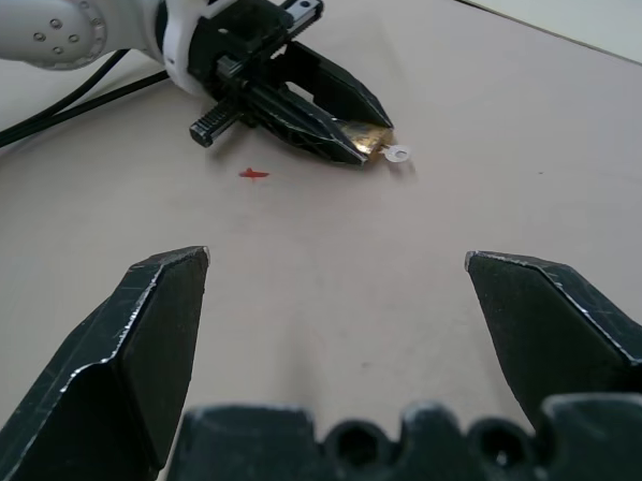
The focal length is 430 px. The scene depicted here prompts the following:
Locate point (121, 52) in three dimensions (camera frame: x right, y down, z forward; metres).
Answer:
(-0.134, -0.127, 0.278)

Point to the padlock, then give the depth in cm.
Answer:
(367, 141), 21.9 cm

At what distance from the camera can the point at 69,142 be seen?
25.0 centimetres

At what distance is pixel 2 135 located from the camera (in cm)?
24.5

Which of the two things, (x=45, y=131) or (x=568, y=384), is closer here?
(x=568, y=384)

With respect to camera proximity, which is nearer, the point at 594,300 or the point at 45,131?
the point at 594,300

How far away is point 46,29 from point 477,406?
263 millimetres

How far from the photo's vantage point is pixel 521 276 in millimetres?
81

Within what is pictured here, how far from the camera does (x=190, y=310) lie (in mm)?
88

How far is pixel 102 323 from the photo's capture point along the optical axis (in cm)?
6.2

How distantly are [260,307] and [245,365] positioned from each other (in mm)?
25

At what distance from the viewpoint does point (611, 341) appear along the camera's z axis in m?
0.062

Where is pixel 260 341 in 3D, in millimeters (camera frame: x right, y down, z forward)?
(-24, 40, 166)

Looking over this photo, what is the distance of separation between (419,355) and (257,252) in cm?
8.3

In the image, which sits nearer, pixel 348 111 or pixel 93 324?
pixel 93 324

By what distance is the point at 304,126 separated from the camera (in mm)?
214

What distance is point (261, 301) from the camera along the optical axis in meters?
0.178

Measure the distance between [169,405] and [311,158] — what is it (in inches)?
6.95
